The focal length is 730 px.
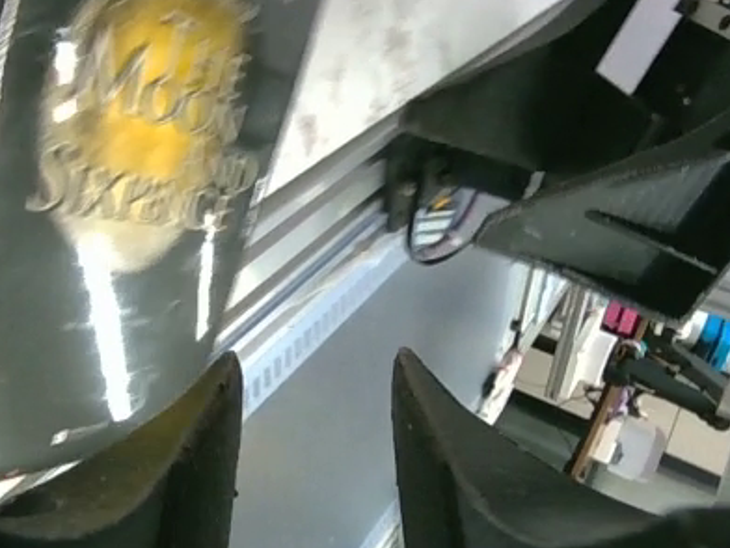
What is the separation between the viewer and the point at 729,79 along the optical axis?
27.2 cm

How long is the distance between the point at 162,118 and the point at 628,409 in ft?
13.427

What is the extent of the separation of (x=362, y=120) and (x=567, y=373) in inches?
46.77

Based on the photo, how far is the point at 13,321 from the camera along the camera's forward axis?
0.221 m

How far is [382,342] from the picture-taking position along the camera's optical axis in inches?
23.73

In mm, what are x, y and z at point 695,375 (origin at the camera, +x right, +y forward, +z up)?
(629, 1430, -194)

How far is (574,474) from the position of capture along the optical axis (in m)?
3.448

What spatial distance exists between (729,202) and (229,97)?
0.176m

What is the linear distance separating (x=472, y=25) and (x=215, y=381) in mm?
485

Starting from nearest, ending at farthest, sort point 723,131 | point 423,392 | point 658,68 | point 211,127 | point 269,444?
point 423,392 < point 723,131 < point 211,127 < point 658,68 < point 269,444

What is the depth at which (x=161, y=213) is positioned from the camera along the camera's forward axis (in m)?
0.263

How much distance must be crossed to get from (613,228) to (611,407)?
3.667 metres

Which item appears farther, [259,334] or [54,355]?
[259,334]

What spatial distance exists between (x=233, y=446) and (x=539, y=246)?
5.26 inches

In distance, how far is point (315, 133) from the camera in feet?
1.330

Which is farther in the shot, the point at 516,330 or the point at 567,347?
the point at 567,347

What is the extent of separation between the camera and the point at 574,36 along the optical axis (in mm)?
300

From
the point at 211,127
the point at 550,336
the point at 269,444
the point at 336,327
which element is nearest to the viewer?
the point at 211,127

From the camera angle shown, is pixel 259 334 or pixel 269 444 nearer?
pixel 259 334

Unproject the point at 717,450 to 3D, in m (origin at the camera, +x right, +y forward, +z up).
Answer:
(1.938, 4.128, -0.969)

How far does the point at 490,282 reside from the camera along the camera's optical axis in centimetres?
83.9

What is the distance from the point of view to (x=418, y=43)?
47.9 cm

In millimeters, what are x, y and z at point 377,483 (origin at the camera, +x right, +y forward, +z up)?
(11, 729, -208)
